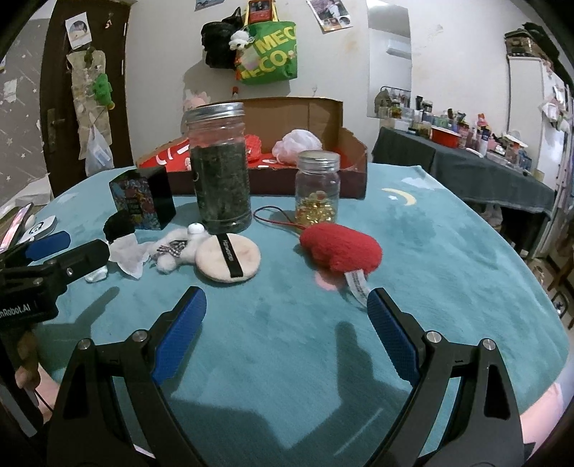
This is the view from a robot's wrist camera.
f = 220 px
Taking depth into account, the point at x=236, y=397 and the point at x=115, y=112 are 181.9 cm apart.
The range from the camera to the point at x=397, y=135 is 93.9 cm.
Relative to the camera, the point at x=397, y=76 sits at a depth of 104.6 cm.
